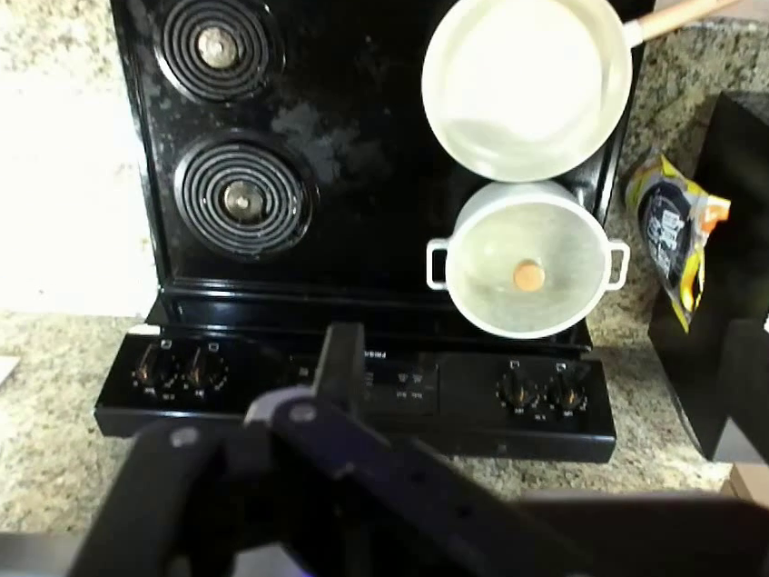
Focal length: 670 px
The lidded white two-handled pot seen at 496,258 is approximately 24 cm in width.
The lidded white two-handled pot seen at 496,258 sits 102 cm from the camera.
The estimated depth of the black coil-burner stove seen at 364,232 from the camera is 112 cm.
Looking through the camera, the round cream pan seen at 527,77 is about 97 cm away.
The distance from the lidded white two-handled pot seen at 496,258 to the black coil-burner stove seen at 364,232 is 24 cm.
